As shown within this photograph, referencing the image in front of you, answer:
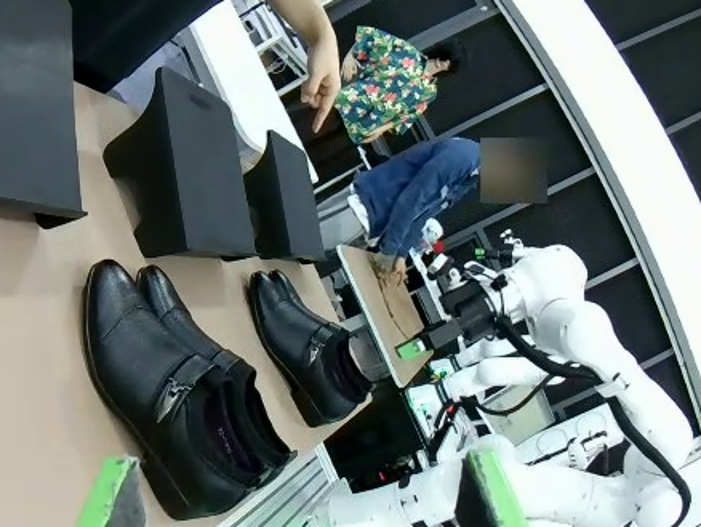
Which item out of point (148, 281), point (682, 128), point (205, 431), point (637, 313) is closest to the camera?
point (205, 431)

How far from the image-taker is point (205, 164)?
0.754m

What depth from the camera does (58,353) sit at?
0.465m

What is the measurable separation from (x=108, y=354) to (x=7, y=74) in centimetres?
26.8

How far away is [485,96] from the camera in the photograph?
4.887 m

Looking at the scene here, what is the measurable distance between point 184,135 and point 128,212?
0.122 meters

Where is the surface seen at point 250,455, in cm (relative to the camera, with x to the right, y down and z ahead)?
(-9.3, 18.1, 52.1)

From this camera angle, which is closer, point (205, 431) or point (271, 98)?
point (205, 431)

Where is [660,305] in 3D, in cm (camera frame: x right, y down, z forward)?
(269.2, 31.6, 454.8)

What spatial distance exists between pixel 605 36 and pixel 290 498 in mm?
4706

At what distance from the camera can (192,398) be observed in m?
0.494

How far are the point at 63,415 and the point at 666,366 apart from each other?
519.9 centimetres

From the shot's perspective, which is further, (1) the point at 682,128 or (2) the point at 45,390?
(1) the point at 682,128

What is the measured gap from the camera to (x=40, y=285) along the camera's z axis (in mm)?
482

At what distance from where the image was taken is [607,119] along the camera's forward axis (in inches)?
174.33

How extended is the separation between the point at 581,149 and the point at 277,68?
2635 mm

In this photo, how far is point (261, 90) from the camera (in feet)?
5.964

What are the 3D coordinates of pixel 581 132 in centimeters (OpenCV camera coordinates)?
(197.3, -113.2, 461.5)

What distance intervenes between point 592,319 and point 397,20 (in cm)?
479.8

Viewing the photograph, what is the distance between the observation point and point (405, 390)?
218.6cm

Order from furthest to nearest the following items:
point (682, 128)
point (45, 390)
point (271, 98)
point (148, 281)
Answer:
1. point (682, 128)
2. point (271, 98)
3. point (148, 281)
4. point (45, 390)

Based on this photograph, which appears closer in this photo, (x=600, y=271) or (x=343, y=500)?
(x=343, y=500)

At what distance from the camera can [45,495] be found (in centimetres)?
37.3
